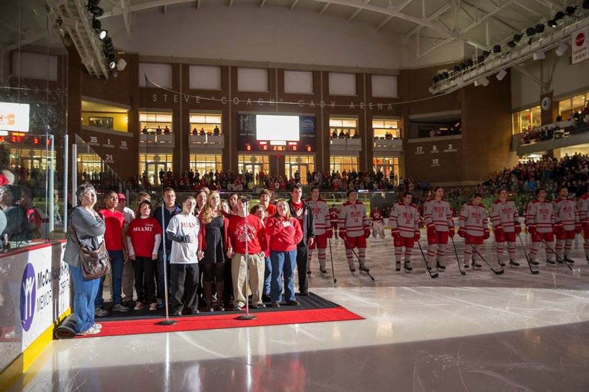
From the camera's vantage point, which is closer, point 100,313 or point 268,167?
point 100,313

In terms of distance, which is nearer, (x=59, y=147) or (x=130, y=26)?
(x=59, y=147)

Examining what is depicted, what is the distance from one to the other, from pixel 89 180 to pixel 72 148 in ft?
3.59

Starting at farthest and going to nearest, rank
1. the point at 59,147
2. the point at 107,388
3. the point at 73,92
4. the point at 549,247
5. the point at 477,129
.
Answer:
the point at 477,129
the point at 73,92
the point at 549,247
the point at 59,147
the point at 107,388

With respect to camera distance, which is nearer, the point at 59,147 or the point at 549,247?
the point at 59,147

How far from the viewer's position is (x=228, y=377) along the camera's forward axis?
4109mm

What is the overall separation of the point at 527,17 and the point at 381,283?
22.9 meters

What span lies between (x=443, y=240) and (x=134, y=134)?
904 inches

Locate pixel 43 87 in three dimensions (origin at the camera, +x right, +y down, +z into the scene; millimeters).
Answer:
(-2921, -1259, 5430)

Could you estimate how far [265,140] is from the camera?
3122 centimetres

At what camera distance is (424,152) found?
109ft

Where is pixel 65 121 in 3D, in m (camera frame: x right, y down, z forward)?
(-3.16, -1.03, 6.43)

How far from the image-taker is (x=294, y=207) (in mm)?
8953

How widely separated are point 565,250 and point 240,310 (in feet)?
29.6

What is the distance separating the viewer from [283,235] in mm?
7270

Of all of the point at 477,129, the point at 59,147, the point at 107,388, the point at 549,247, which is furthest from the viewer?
the point at 477,129

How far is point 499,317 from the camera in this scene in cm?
629

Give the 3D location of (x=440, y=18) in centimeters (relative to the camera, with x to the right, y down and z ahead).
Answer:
(906, -1106, 2900)

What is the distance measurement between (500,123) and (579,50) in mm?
14825

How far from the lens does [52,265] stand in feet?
17.9

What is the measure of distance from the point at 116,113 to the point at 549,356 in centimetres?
2908

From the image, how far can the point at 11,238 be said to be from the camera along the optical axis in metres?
4.22

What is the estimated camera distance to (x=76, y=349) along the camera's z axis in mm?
5027
